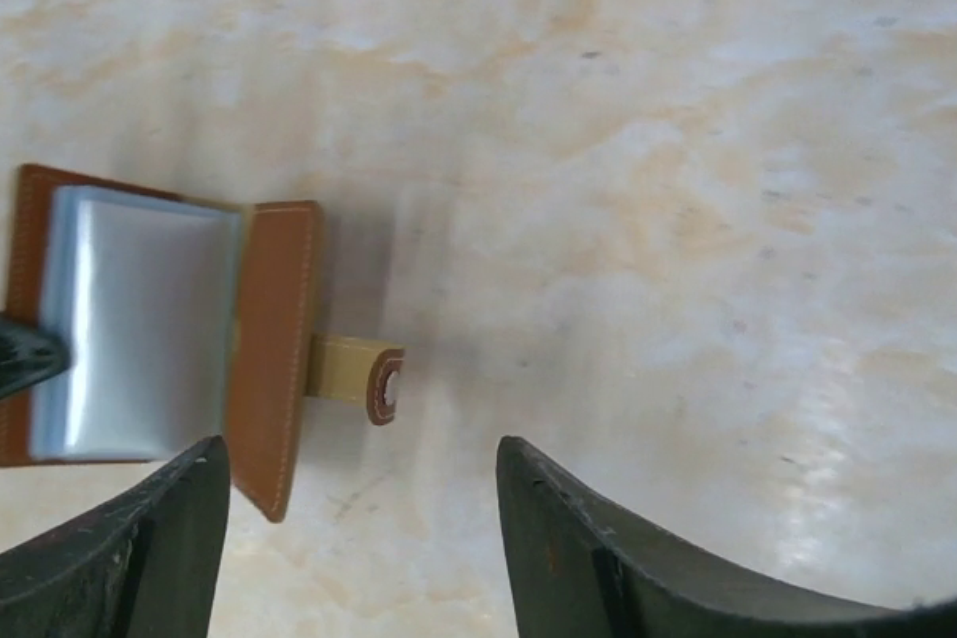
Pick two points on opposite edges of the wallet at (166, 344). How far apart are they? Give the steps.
True size ≈ 12.5 cm
Endpoints: (30, 326), (398, 375)
Apparent size = √((398 - 30)² + (375 - 326)²) = 371 px
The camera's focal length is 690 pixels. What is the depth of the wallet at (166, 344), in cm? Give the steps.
Depth = focal length · true size / apparent size = 690 · 12.5 / 371 = 23.2 cm
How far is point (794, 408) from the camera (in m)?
0.210
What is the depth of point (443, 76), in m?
0.243
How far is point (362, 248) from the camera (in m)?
0.257
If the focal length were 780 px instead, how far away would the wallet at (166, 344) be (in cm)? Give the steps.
Depth = focal length · true size / apparent size = 780 · 12.5 / 371 = 26.3 cm
